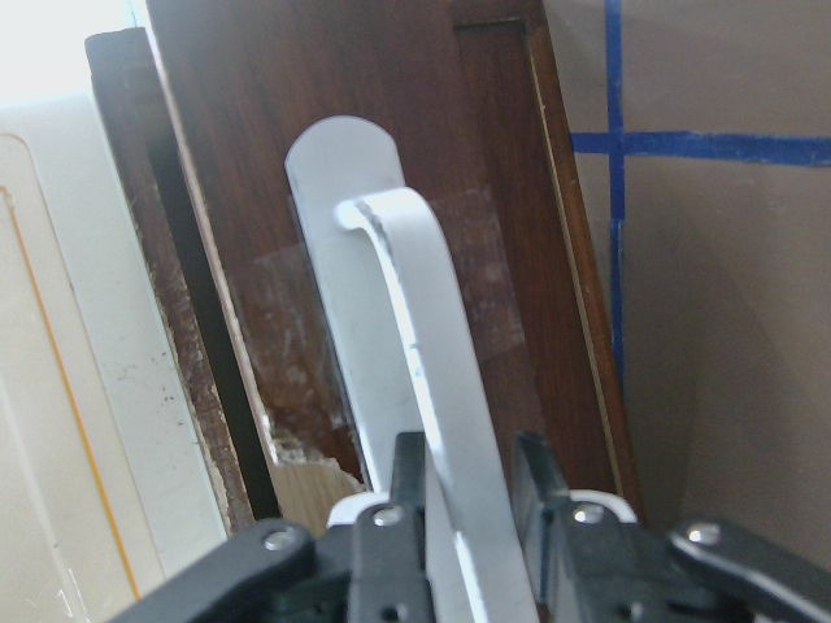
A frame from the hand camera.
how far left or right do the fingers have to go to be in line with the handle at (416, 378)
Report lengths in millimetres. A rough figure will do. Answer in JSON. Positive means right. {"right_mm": -13}
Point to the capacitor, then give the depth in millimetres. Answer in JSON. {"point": null, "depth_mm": null}
